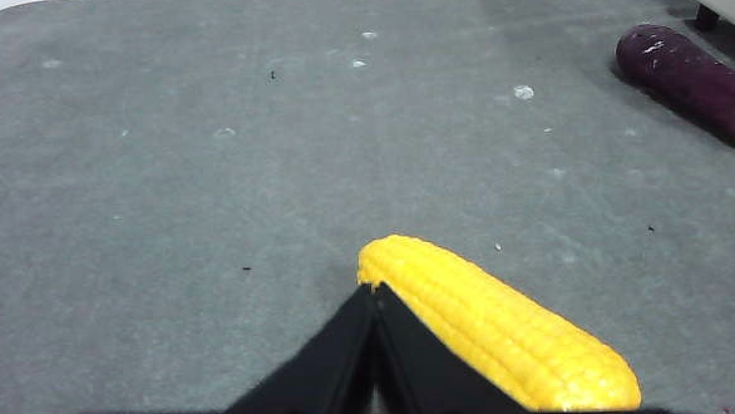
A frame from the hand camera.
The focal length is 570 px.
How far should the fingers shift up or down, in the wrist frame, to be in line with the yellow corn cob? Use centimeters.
down 5.2 centimeters

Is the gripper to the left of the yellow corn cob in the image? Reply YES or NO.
YES

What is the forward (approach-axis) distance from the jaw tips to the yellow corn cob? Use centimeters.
5.3 centimeters

